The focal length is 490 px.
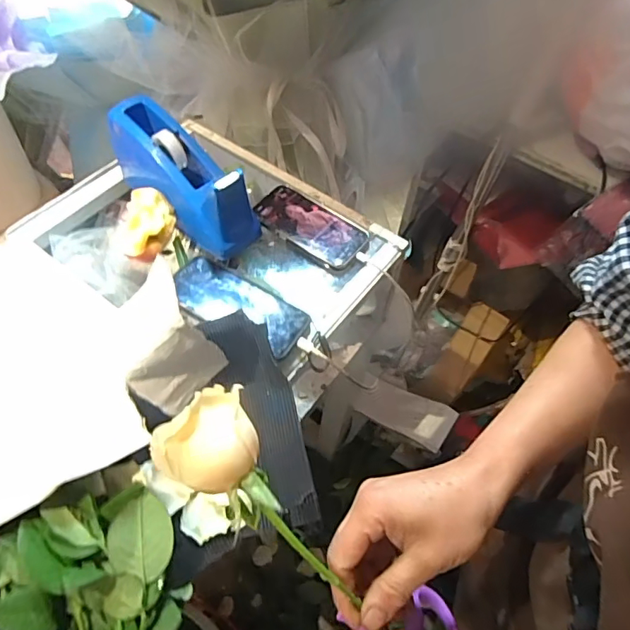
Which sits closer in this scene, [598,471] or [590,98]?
[598,471]

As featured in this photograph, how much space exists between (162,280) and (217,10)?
0.36m

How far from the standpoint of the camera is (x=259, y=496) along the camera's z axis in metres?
0.25

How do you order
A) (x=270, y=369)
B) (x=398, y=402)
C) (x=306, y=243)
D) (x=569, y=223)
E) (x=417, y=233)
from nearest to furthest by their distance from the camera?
1. (x=270, y=369)
2. (x=306, y=243)
3. (x=569, y=223)
4. (x=398, y=402)
5. (x=417, y=233)

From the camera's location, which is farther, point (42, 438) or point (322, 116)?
point (322, 116)

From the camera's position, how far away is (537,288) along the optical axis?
3.923 feet

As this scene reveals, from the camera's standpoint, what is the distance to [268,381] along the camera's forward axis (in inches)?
18.77

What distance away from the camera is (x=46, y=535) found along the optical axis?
37.4cm

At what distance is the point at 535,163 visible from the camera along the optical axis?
0.79m

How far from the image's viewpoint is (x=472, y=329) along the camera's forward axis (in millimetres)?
1060

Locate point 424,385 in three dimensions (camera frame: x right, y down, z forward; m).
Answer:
(0.247, 0.160, 1.096)

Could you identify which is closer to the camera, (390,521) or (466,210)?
(390,521)

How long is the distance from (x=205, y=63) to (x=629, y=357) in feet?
2.31

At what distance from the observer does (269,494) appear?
254 mm

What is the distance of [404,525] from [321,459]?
3.033 feet

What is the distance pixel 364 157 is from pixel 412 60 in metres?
0.20

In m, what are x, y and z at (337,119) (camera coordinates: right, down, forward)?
(0.036, -0.308, 0.770)

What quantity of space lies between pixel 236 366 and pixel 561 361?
28.4cm

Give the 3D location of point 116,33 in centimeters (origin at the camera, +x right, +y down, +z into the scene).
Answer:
(-34.4, -48.7, 84.4)

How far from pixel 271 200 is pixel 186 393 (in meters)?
0.30

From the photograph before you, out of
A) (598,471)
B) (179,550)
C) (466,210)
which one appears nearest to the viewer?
(598,471)

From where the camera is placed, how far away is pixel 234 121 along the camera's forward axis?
81.3 centimetres

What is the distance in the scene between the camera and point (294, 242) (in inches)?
23.99
